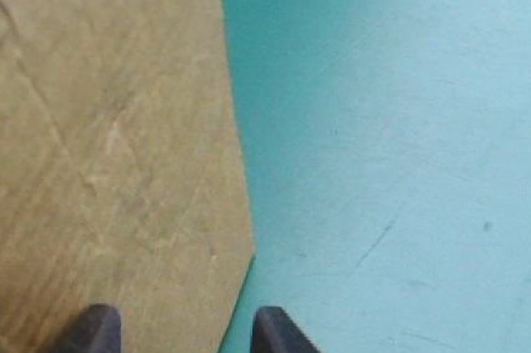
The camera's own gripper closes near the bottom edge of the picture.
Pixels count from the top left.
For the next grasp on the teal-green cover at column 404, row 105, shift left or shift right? right
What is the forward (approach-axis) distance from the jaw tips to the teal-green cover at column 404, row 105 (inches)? 6.9in
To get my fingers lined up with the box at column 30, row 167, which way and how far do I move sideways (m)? left by 0.023m
